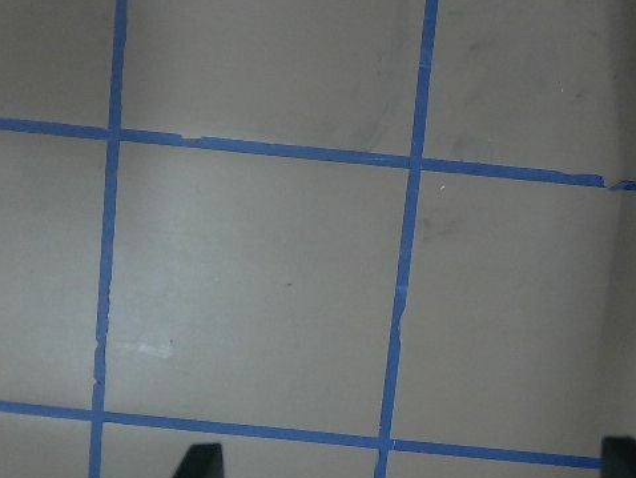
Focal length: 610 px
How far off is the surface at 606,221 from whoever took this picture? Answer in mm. Looks like 488 millimetres.
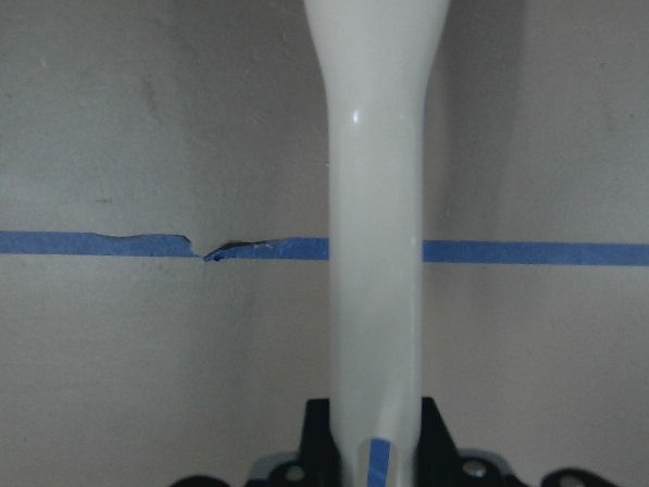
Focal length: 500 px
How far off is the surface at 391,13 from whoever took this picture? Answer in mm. Looks like 116 millimetres.
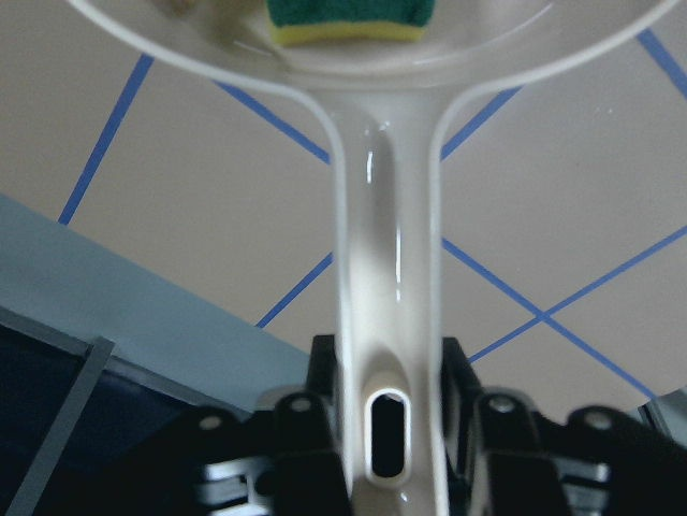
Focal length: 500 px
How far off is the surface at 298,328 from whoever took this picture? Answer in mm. Looks like 556 millimetres.
